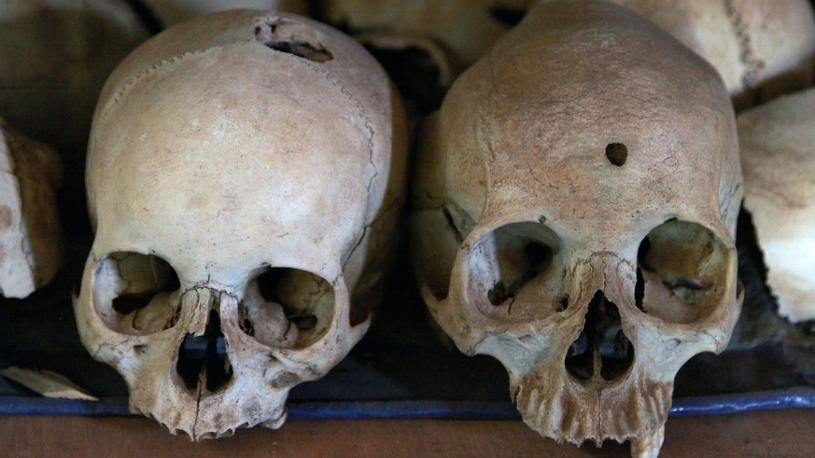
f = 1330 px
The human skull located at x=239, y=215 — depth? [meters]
0.521 metres
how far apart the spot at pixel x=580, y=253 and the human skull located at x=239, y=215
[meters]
0.136 metres
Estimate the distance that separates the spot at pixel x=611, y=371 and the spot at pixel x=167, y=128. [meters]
0.202 metres
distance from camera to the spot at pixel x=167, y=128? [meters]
0.529 metres
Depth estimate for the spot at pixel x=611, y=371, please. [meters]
0.533 metres
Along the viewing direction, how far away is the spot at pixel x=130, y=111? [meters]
0.546 metres
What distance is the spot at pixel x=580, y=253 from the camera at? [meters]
0.530 metres
